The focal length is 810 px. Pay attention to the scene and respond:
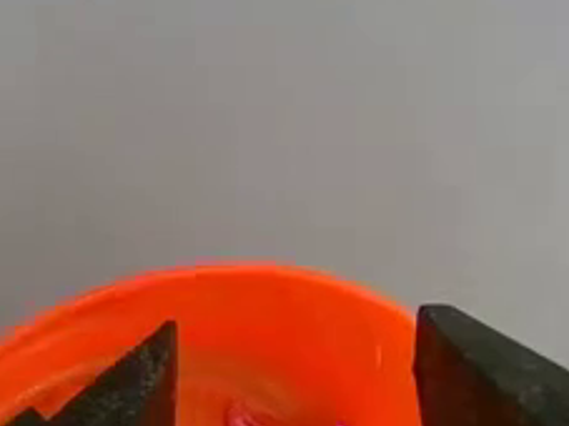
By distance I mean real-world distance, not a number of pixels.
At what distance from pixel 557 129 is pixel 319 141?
7.0 centimetres

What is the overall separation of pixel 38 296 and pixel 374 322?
0.061 metres

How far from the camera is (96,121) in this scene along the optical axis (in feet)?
0.509

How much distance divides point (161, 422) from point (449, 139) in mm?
128

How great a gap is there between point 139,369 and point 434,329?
37 mm

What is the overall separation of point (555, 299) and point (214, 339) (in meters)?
0.099

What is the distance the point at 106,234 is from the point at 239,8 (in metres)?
0.057

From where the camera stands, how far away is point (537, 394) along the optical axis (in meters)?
0.081

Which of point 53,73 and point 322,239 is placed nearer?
point 53,73

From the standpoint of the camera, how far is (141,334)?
13.3cm

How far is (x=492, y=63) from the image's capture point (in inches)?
8.06

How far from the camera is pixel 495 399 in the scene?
83 mm

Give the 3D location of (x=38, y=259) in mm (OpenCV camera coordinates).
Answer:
(-46, 9, 147)

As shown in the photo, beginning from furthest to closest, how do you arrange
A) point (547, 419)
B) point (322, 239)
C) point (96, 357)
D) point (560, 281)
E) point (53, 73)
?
1. point (560, 281)
2. point (322, 239)
3. point (53, 73)
4. point (96, 357)
5. point (547, 419)

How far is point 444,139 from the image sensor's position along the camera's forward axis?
0.640 ft

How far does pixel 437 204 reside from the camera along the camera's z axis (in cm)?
19.2

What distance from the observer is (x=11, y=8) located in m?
0.150

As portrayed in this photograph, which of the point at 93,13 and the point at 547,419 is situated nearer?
the point at 547,419

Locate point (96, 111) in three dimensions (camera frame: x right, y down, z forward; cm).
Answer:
(-3.7, -2.0, 15.5)

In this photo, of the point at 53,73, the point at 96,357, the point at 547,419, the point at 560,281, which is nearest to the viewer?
the point at 547,419

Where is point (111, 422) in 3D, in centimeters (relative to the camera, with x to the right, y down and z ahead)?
(-1.5, 1.8, 7.0)

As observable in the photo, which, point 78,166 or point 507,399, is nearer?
point 507,399

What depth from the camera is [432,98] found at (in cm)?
19.5
